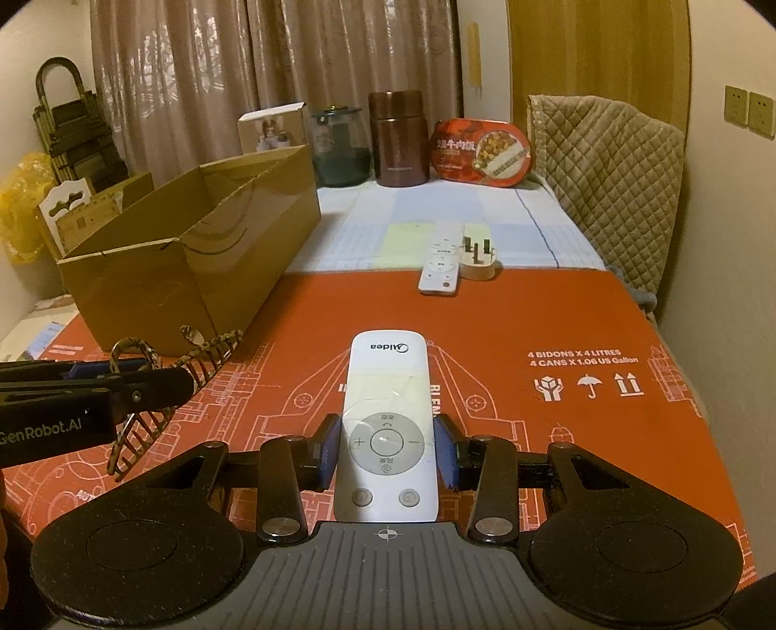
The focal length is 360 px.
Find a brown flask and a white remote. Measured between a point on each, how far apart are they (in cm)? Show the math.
Brown flask: pixel (397, 121), depth ≈ 59.0 cm
White remote: pixel (440, 270), depth ≈ 39.2 cm
Difference in the image plane ≈ 32.8 cm
Depth difference = 59.0 - 39.2 = 19.8 cm
Straight-line distance = √(difference in the image plane² + depth difference²) = √(32.8² + 19.8²) = 38.3 cm
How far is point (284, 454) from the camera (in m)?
0.09
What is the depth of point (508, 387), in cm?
27.0
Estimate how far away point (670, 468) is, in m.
0.19
